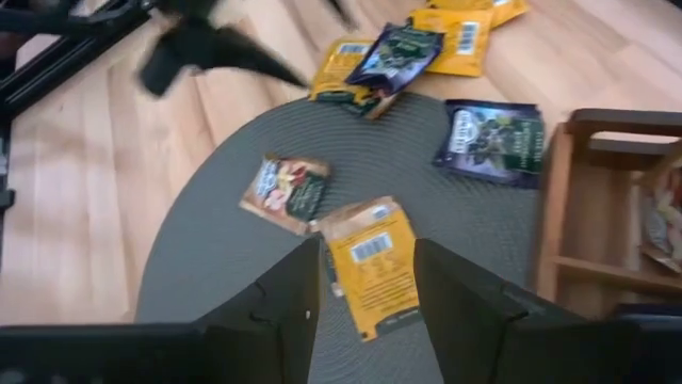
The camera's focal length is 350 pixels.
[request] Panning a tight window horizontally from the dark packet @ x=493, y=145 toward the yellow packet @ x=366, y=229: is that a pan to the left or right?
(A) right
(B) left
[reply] B
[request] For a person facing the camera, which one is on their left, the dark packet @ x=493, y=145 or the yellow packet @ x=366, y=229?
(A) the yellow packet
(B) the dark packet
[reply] B
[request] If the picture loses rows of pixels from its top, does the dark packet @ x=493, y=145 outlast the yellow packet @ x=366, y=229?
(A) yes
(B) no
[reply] B
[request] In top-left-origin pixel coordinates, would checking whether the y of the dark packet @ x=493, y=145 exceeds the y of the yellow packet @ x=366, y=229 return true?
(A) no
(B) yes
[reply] A
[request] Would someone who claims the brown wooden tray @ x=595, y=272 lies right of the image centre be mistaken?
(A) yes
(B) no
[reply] B
